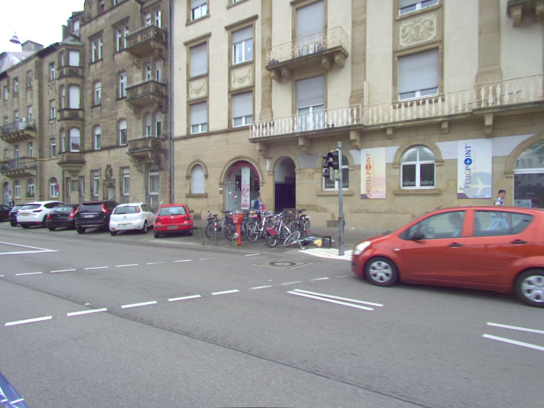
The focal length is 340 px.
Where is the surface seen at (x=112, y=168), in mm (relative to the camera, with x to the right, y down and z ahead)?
(-12621, -2686, 26231)

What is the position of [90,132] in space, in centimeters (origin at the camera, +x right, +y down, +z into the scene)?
(-1526, -586, 2794)

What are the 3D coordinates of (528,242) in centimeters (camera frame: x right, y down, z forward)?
(396, 57, 542)

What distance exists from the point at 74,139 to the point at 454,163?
94.3 ft

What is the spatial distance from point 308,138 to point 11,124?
36.2 m

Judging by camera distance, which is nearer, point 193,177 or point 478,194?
point 478,194

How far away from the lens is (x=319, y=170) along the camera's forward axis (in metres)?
16.7

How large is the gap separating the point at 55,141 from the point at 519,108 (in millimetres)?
34935

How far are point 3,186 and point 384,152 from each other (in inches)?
1690

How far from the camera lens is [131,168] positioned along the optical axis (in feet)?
81.8

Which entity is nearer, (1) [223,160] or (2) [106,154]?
(1) [223,160]

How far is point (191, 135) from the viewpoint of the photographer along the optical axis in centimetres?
2194

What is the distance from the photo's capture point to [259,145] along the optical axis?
17.7m

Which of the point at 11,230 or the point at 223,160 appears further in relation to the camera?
the point at 11,230

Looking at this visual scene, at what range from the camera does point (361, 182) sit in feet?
50.8

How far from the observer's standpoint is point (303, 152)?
679 inches

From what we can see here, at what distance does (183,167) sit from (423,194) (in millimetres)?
14382

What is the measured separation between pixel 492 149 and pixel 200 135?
15.2m

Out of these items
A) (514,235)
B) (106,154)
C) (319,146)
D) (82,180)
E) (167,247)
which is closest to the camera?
(514,235)

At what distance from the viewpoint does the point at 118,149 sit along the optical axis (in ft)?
84.1

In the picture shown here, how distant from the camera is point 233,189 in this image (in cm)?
2117

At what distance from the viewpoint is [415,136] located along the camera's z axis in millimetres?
14424

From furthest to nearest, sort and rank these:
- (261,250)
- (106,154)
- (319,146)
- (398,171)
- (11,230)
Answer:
1. (106,154)
2. (11,230)
3. (319,146)
4. (398,171)
5. (261,250)
